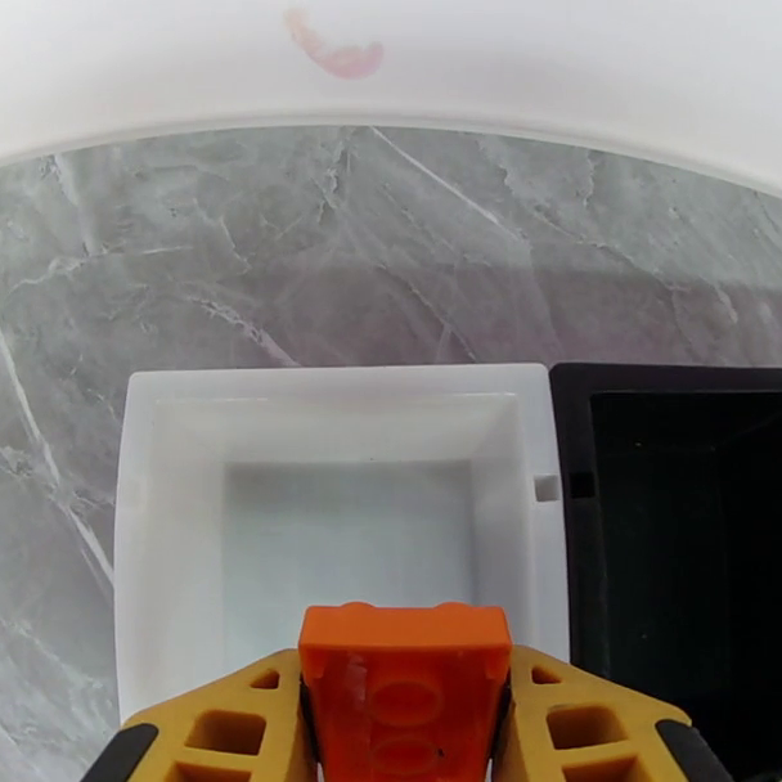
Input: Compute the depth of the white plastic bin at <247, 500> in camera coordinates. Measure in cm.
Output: 20.3 centimetres.
